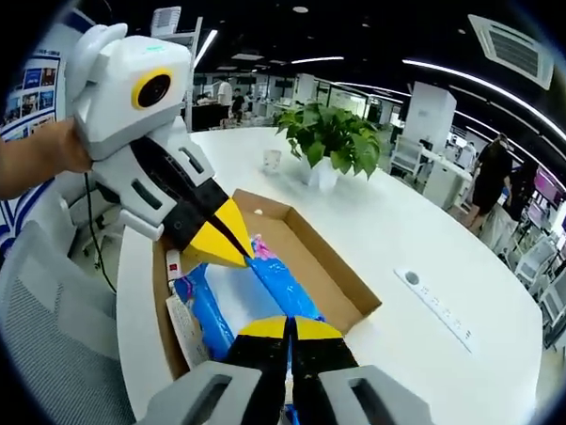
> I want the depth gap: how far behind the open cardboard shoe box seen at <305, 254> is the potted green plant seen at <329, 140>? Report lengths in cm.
Around 19cm.
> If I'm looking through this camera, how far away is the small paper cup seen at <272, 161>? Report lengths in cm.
Around 75cm.
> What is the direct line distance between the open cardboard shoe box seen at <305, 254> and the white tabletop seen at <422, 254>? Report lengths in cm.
Around 36cm.
